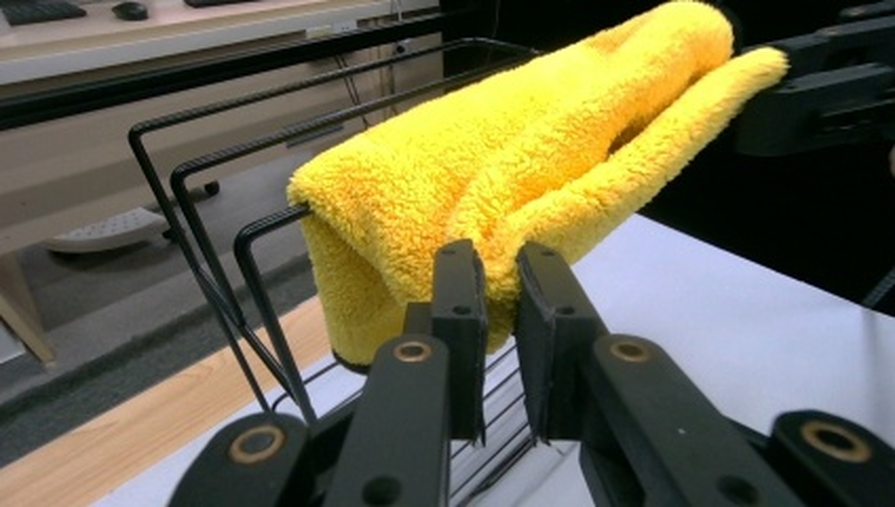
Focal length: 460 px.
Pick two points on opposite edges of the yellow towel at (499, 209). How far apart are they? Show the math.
Real size ≈ 14.0 cm
Edges: (318, 285), (737, 110)
Size in the image = √((737 − 318)² + (285 − 110)²) = 454 px
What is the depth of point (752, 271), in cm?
50.7
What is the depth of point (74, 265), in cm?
153.8
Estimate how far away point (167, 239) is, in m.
1.646
